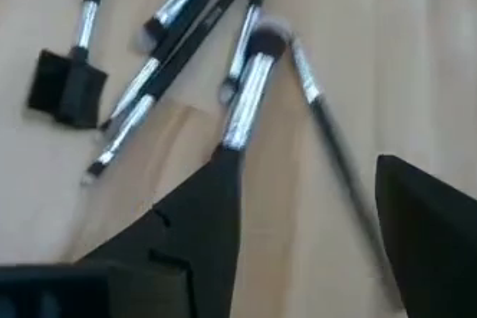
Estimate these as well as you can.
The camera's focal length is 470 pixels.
Is the gap between the fingertips and the makeup brush near (155, 29) smaller than 70 millimetres?
A) No B) Yes
A
